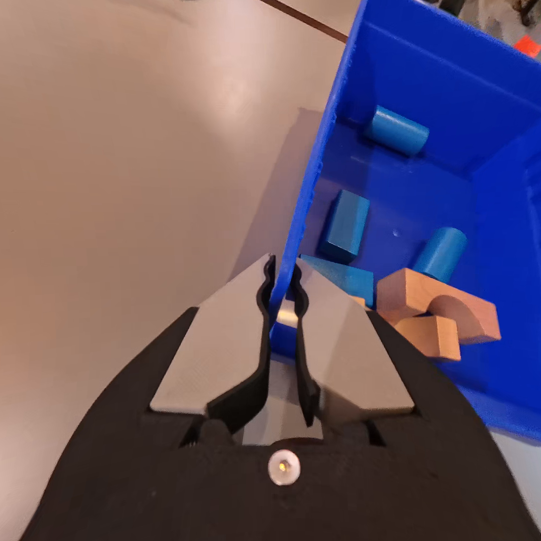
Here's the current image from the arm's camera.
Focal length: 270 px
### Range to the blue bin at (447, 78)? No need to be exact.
254 millimetres

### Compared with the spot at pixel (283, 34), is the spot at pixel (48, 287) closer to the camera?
yes

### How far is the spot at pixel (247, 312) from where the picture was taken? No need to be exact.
93 millimetres

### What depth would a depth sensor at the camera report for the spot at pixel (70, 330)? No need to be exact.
169 millimetres

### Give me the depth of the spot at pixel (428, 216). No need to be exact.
269 millimetres

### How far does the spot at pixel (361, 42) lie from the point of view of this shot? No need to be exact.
252 millimetres

